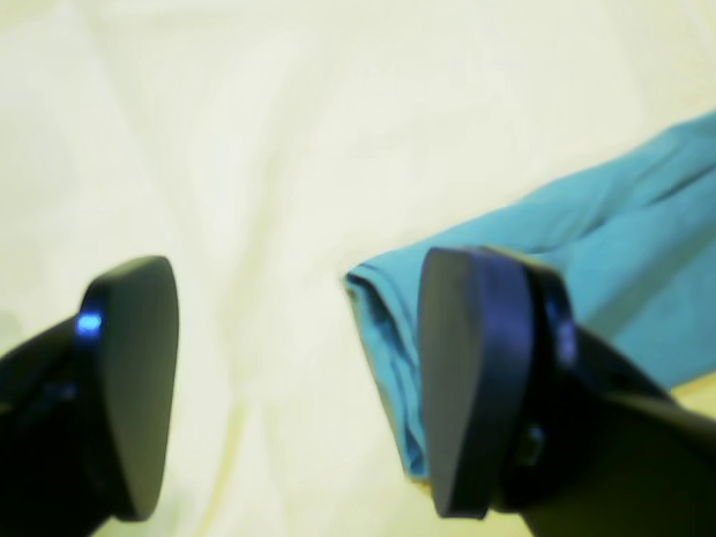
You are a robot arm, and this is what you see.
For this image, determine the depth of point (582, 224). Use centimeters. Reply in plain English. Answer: Point (582, 224) sits 37.0 centimeters from the camera.
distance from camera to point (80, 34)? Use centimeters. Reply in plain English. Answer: Point (80, 34) sits 28.3 centimeters from the camera.
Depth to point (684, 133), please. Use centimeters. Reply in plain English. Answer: Point (684, 133) sits 43.8 centimeters from the camera.
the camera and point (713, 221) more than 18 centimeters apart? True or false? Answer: True.
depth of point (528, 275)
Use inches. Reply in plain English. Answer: The camera is separated from point (528, 275) by 3.6 inches.
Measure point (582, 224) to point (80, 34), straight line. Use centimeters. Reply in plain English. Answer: Taking depth into account, point (582, 224) and point (80, 34) are 27.7 centimeters apart.
